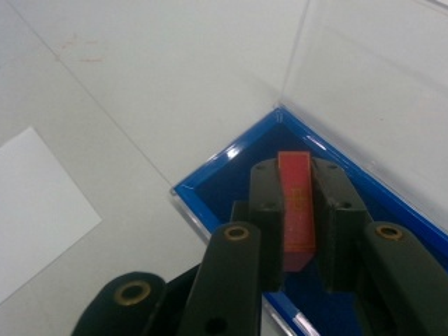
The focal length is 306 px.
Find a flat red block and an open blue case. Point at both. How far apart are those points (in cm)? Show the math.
Flat red block: pixel (296, 210), depth: about 9.4 cm
Open blue case: pixel (216, 188), depth: about 16.8 cm
Gap in the image plane: about 3.7 cm
Depth gap = 16.8 - 9.4 = 7.4 cm
Straight-line distance = sqrt(gap in the image plane^2 + depth gap^2) = sqrt(3.7^2 + 7.4^2) = 8.3 cm
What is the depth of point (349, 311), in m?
0.133
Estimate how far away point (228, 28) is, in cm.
26.0
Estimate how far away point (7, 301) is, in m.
0.163
